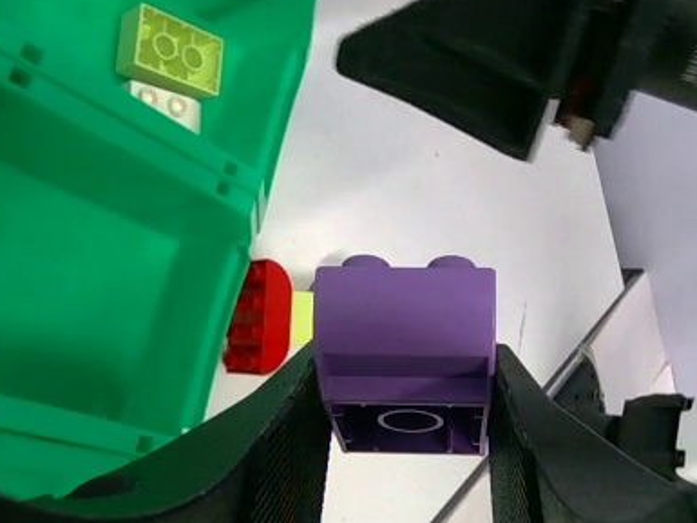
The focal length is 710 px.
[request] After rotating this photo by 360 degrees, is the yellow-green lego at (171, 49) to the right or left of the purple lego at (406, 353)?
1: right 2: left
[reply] 2
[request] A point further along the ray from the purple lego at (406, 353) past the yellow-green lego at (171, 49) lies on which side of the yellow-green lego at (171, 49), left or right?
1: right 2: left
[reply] 2
